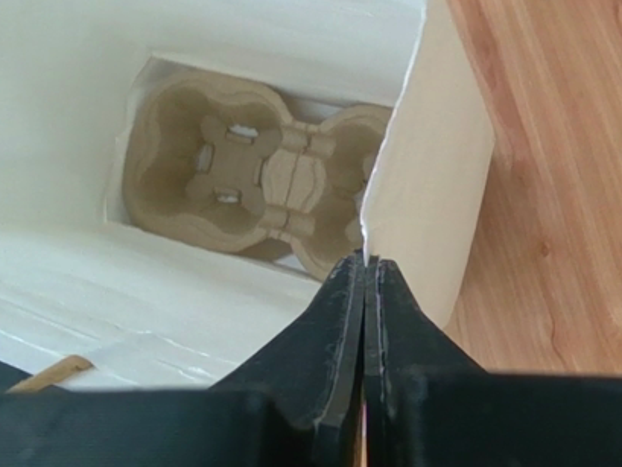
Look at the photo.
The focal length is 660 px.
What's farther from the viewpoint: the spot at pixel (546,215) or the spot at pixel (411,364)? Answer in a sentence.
Given the spot at pixel (546,215) and the spot at pixel (411,364), the farther one from the lens is the spot at pixel (546,215).
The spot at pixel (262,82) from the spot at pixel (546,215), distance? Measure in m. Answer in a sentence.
The spot at pixel (262,82) and the spot at pixel (546,215) are 0.199 m apart.
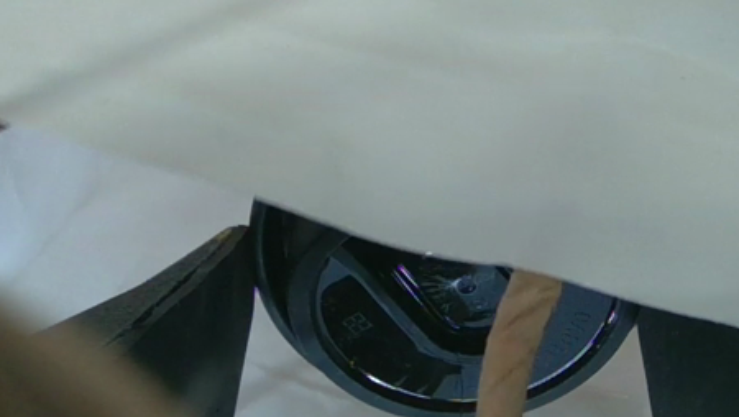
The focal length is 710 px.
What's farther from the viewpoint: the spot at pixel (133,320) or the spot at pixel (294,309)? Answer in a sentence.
Given the spot at pixel (133,320) and the spot at pixel (294,309), the farther one from the lens is the spot at pixel (294,309).
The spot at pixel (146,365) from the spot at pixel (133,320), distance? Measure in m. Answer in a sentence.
The spot at pixel (146,365) and the spot at pixel (133,320) are 0.006 m apart.
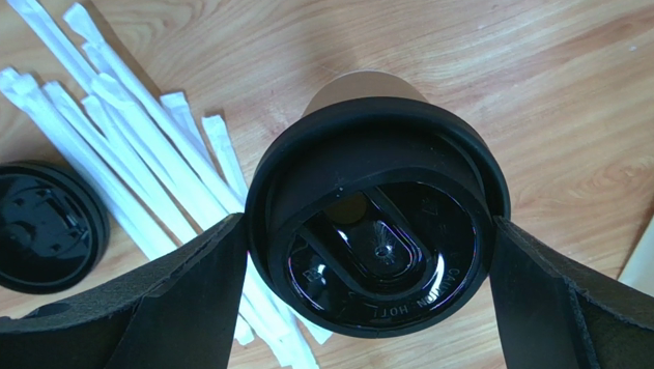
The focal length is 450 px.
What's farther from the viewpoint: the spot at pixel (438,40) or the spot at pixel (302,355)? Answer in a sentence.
Given the spot at pixel (438,40) and the spot at pixel (302,355), the farther one from the lens is the spot at pixel (302,355).
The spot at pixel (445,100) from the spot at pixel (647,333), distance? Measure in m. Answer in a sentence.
The spot at pixel (445,100) and the spot at pixel (647,333) are 0.245 m apart.
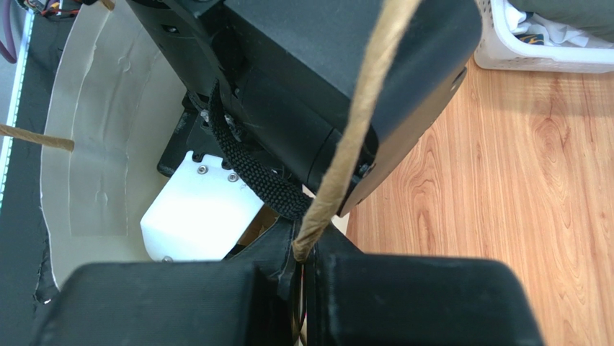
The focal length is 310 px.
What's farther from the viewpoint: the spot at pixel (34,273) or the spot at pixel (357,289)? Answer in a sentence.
Given the spot at pixel (34,273) and the spot at pixel (357,289), the farther one from the lens is the spot at pixel (34,273).
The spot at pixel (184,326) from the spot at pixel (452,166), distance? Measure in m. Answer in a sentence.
The spot at pixel (184,326) and the spot at pixel (452,166) are 0.437 m apart.
